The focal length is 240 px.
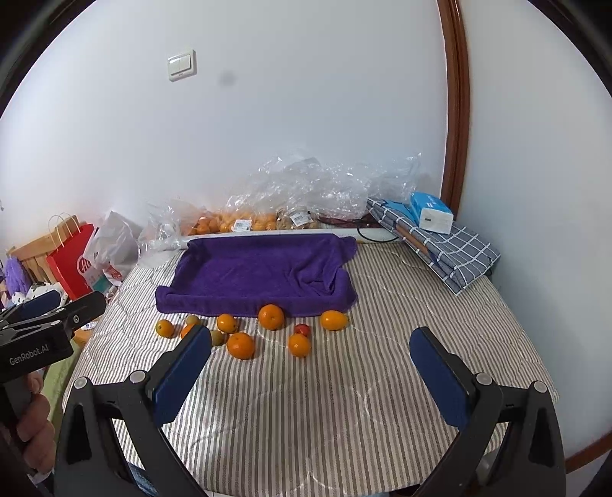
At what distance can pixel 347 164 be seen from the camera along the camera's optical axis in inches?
24.96

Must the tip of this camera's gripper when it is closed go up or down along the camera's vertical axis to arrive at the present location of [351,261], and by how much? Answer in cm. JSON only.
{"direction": "up", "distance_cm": 3.3}

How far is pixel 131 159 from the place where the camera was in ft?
1.821

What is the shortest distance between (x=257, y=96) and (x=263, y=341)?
1.951 feet

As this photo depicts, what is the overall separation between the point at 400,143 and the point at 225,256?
582 mm

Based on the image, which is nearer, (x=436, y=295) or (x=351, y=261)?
(x=436, y=295)

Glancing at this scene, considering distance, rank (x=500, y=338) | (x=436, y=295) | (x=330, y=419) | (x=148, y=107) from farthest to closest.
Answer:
1. (x=148, y=107)
2. (x=436, y=295)
3. (x=500, y=338)
4. (x=330, y=419)

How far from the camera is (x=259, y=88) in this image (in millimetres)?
502

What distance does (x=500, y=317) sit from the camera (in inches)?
13.36

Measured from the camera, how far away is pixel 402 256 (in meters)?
0.516

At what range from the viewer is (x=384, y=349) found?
0.327m

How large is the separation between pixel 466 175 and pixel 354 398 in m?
0.693

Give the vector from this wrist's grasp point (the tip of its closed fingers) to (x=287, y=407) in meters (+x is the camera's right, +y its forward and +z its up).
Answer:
(-0.031, 0.130, -0.153)

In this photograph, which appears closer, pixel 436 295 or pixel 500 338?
pixel 500 338

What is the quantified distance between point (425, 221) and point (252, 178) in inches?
18.86

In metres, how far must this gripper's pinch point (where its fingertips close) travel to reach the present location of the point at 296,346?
0.204

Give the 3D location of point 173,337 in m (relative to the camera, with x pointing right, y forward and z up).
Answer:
(-0.240, 0.349, -0.137)

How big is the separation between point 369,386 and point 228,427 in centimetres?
19.4

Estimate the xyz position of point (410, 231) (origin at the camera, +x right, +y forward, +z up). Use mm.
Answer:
(215, 473, 61)

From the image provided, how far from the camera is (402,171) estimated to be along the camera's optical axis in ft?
2.051

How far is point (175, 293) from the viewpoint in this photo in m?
0.391

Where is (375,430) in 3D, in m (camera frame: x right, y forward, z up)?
(0.080, 0.225, -0.208)

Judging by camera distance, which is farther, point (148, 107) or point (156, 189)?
point (156, 189)

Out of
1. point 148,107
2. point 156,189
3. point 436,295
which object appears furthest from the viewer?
point 156,189

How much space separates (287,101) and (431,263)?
54.0cm

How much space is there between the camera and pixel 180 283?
42.9 cm

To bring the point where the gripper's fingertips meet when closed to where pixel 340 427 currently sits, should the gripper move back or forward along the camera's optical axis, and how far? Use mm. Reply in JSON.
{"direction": "forward", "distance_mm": 104}
